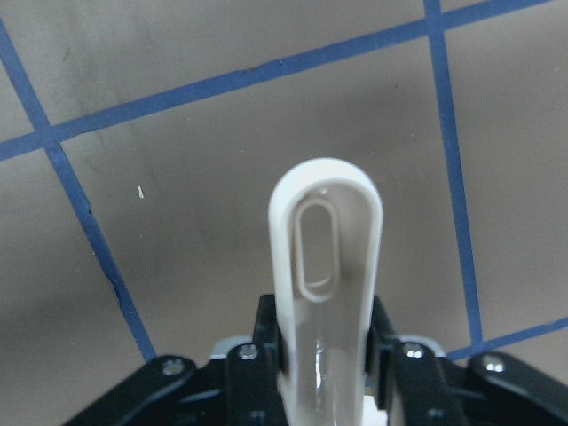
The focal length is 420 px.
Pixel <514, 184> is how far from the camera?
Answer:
28.1 cm
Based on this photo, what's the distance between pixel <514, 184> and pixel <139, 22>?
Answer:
25.7 cm
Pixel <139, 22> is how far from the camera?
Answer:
23.1 cm
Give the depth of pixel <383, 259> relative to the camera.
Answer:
29.0 cm
